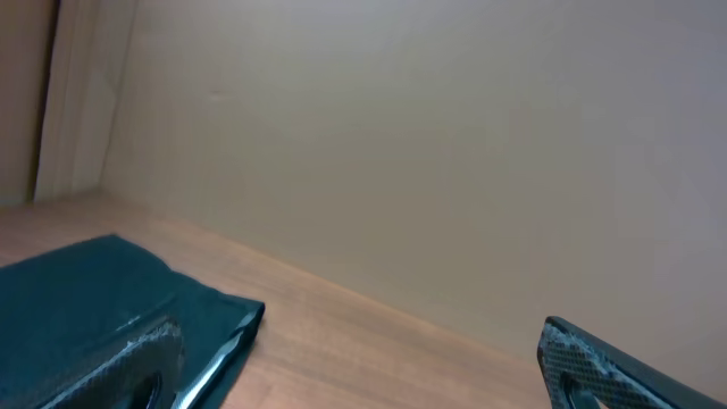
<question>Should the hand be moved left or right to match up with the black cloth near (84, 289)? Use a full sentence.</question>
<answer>For alignment with the black cloth, the direction of travel is left.</answer>
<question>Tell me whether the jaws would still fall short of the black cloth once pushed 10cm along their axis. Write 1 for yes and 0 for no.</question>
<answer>1</answer>
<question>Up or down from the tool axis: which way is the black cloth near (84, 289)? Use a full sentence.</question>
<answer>In the gripper's own frame, the vertical direction toward the black cloth near (84, 289) is down.</answer>
